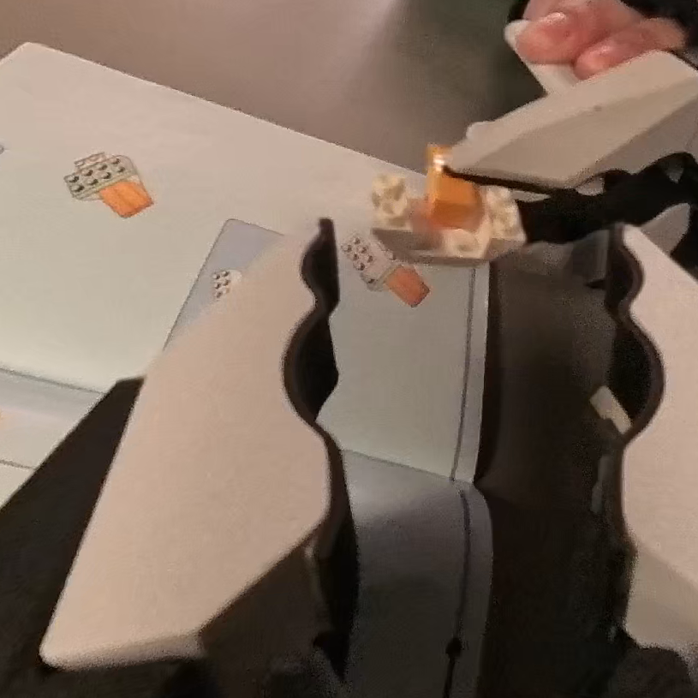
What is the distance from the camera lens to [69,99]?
0.238 metres

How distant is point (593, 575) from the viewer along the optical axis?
0.580ft

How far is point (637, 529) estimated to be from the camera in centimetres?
6.9

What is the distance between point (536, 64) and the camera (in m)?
0.163

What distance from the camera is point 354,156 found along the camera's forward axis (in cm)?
25.6

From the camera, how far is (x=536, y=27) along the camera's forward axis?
16.2cm

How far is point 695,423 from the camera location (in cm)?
7.9

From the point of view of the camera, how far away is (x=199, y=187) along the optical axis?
225 mm

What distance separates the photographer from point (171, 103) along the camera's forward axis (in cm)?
25.2
